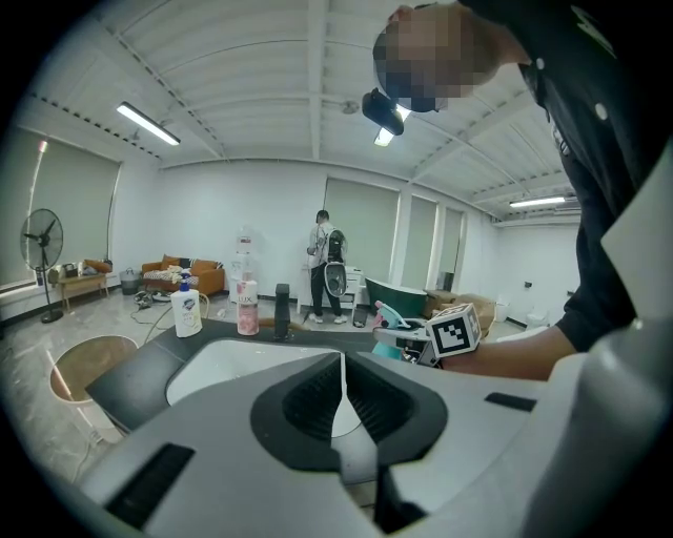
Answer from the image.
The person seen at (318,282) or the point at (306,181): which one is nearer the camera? The person seen at (318,282)
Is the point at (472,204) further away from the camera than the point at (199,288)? Yes
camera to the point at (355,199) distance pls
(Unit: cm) Roughly 295 centimeters
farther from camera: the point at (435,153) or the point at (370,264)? The point at (370,264)
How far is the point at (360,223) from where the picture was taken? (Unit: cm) Roughly 303 centimeters
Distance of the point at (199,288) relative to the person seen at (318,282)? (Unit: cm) Roughly 195 centimeters
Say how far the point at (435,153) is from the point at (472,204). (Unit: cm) Roughly 191 centimeters
